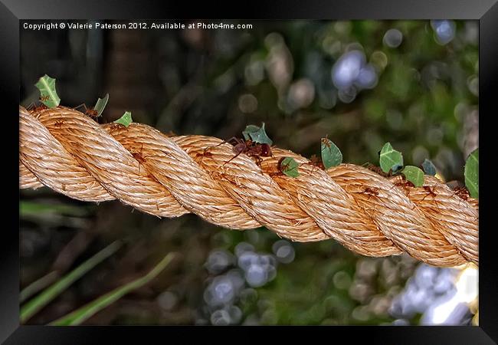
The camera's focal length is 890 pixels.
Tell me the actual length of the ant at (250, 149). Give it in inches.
0.9 inches

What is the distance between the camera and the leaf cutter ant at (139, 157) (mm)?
357 millimeters

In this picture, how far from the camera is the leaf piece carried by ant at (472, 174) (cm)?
38.7 centimeters

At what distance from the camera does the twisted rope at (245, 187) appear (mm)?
353 millimeters

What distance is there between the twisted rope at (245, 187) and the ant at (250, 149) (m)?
0.018 meters

